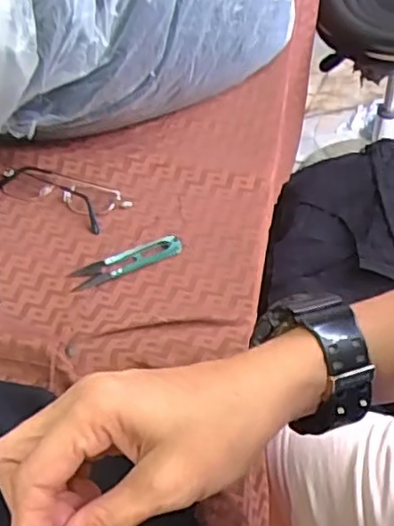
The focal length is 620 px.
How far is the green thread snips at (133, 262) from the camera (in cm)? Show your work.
Opposite edges: (74, 287), (182, 246)
Actual size: about 10.3 cm
Size in pixels = sqrt((182 - 74)^2 + (287 - 246)^2) = 116 px
Depth = focal length * actual size / size in pixels = 620 * 10.3 / 116 = 55.1 cm
